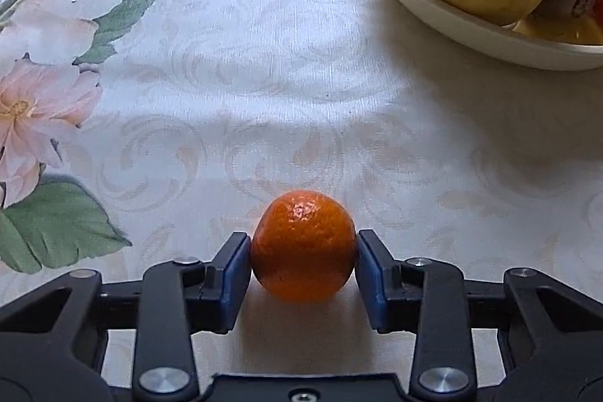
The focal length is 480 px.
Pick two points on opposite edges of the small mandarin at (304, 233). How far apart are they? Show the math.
Real span ≈ 3.5 cm
Endpoints: (304, 189), (304, 303)
Span in the image = 303 - 189 = 114 px
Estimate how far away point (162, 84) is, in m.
0.22
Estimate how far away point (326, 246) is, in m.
0.13
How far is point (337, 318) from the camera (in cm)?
15.5
